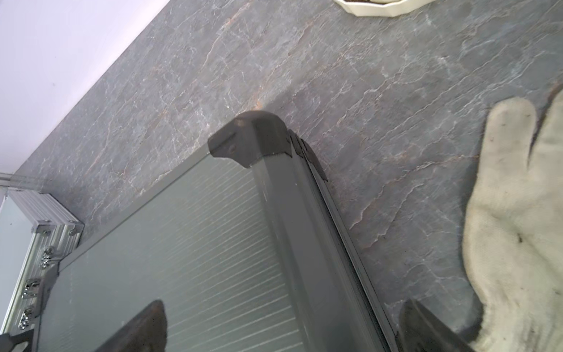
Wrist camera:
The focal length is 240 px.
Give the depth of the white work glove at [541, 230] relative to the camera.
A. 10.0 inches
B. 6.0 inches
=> B. 6.0 inches
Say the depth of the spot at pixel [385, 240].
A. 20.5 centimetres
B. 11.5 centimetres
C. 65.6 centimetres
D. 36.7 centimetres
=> A. 20.5 centimetres
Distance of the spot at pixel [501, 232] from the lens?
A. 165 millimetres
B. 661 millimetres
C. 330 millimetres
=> A. 165 millimetres
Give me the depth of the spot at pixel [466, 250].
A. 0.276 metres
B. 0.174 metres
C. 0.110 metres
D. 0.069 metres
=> B. 0.174 metres
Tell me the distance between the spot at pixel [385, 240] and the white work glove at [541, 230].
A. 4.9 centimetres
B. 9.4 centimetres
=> B. 9.4 centimetres
